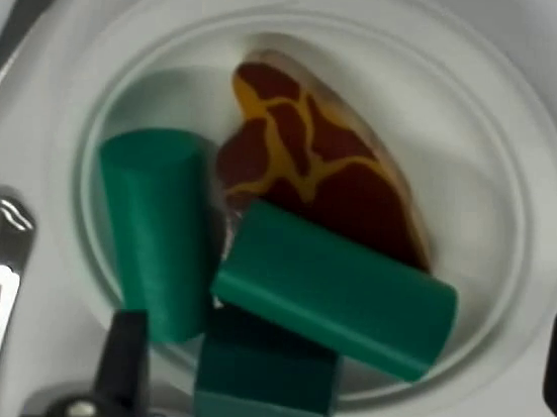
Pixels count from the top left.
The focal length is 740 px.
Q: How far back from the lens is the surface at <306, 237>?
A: about 20.5 cm
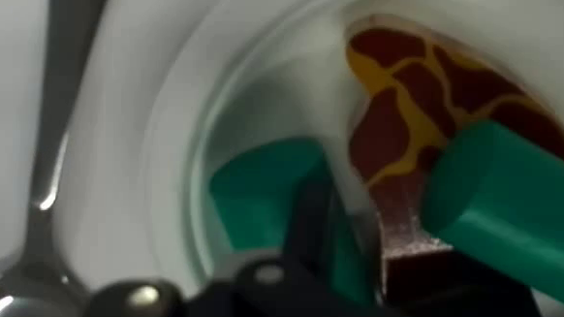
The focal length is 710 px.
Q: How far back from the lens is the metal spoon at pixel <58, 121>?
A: about 18.8 cm
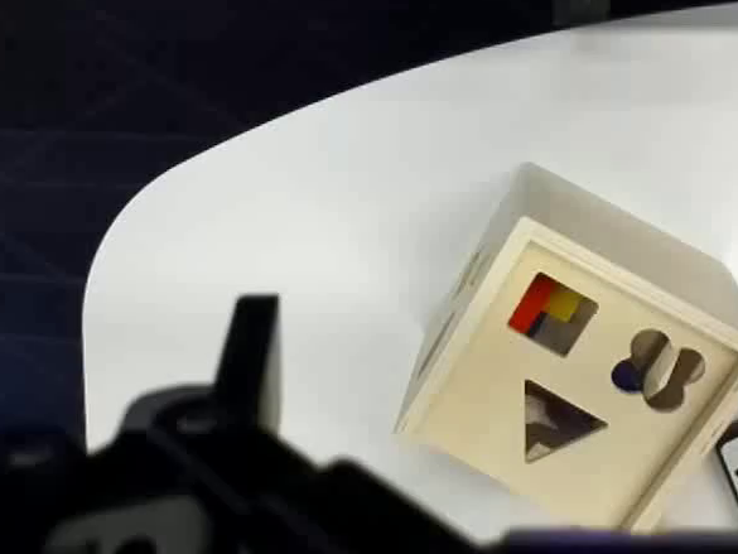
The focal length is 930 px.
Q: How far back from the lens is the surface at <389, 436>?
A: about 66.0 cm
